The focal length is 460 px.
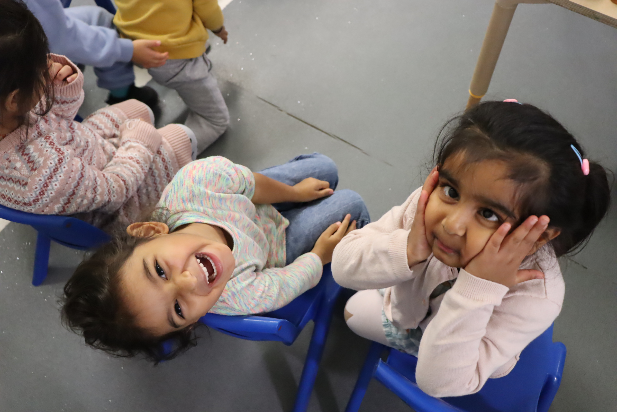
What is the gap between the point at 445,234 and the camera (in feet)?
1.85

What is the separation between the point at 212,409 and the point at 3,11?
2.97ft

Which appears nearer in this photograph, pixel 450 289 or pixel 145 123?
pixel 450 289

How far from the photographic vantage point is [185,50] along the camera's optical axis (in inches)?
49.1

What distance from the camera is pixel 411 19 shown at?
1.61m

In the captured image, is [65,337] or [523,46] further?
[523,46]

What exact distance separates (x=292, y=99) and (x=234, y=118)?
0.20 m

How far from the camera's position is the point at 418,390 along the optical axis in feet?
1.77

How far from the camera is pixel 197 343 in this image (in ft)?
3.75

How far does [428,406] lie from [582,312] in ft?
2.59

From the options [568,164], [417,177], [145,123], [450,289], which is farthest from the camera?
[417,177]

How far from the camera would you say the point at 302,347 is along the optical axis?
1144mm

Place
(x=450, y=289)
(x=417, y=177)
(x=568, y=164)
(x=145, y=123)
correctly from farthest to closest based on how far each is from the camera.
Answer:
(x=417, y=177)
(x=145, y=123)
(x=450, y=289)
(x=568, y=164)

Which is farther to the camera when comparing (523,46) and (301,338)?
(523,46)

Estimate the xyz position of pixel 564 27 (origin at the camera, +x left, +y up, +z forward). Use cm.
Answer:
(-87, 60, 155)

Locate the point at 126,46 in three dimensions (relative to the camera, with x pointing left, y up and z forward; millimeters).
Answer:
(461, 404, 1157)

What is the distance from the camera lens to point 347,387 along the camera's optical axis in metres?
1.09

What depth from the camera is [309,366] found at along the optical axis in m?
1.01

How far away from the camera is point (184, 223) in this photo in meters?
0.79

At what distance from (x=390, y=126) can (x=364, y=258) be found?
79 cm

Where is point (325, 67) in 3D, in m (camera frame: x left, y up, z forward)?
(-0.06, 0.47, 1.54)

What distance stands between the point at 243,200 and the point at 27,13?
0.46 metres

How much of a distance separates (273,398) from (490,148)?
0.82m
